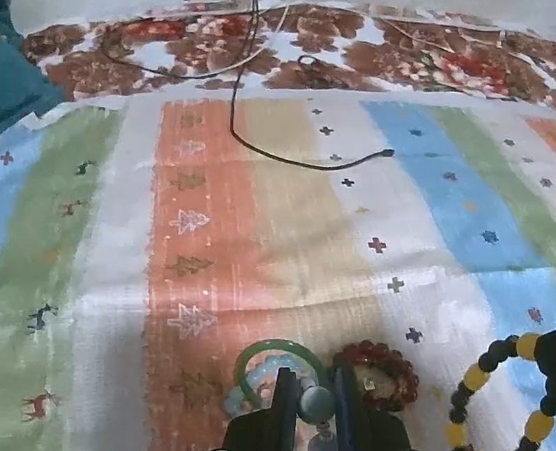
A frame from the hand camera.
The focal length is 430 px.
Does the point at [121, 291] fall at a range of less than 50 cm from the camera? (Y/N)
Y.
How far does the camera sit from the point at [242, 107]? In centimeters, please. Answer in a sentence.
Its depth is about 63.9 cm.
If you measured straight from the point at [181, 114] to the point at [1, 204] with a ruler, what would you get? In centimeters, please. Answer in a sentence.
They're about 28.8 cm apart.
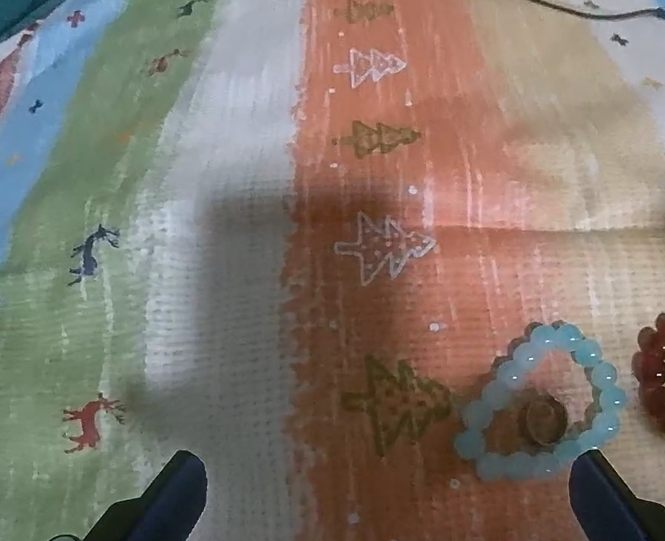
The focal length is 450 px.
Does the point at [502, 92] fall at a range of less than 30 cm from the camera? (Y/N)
Y.
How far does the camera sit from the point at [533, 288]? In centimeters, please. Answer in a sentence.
Its depth is about 17.7 cm.
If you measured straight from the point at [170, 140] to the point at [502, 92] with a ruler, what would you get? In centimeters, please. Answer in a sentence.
They're about 18.7 cm apart.
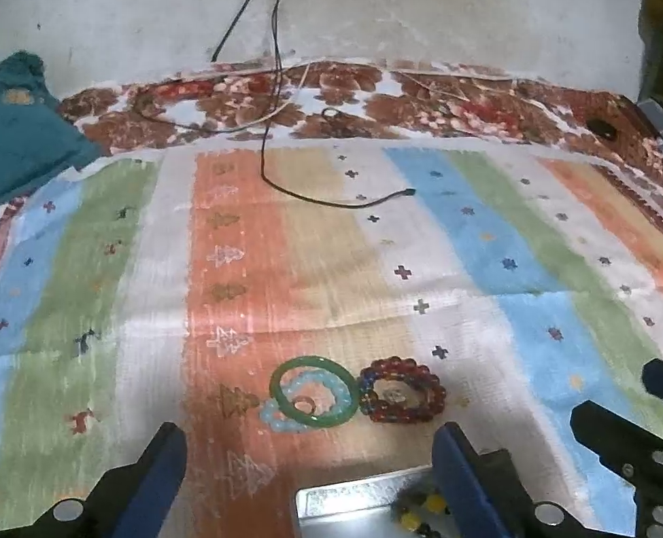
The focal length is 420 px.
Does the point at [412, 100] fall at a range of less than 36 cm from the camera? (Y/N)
N.
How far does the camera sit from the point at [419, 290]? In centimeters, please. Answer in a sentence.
Its depth is about 43.6 cm.
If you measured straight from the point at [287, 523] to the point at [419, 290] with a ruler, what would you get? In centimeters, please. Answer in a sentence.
They're about 27.3 cm apart.
